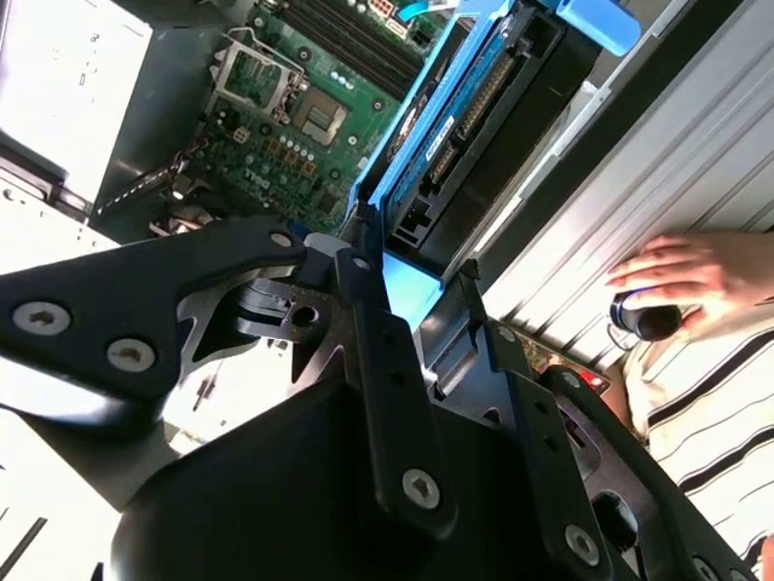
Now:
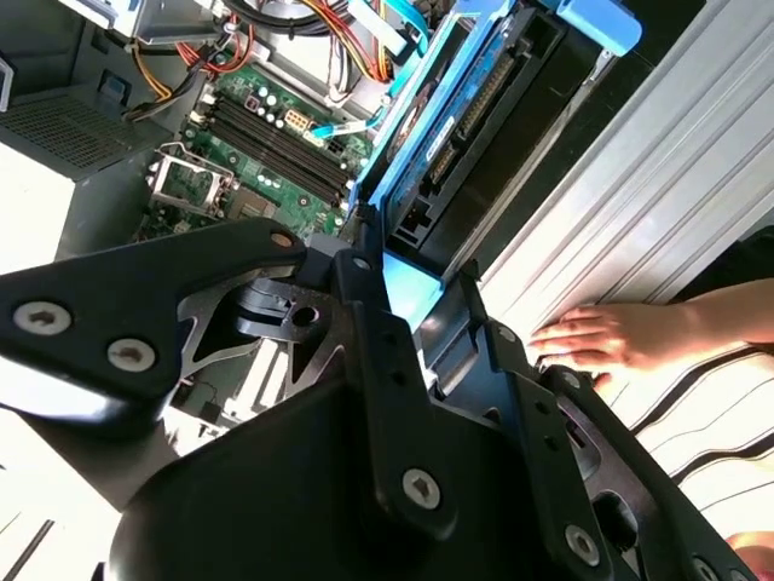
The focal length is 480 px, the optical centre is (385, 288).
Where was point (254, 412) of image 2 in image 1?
hidden
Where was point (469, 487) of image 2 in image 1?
on the gripper
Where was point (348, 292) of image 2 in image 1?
on the gripper
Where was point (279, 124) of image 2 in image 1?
[361, 8]
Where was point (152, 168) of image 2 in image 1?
[219, 57]
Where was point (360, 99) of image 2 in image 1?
out of view
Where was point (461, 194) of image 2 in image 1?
moved
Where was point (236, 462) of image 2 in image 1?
on the gripper
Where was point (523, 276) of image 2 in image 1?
[607, 200]
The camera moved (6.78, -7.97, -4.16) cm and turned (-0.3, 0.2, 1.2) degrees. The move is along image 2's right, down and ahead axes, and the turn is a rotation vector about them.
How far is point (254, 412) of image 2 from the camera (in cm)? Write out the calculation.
Match in image 1: hidden, so can't triangulate
Depth by eye ≈ 44.9 cm
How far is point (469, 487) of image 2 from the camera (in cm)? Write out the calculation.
Match in image 1: it moves with the camera, so can't triangulate
Depth by eye ≈ 7.5 cm
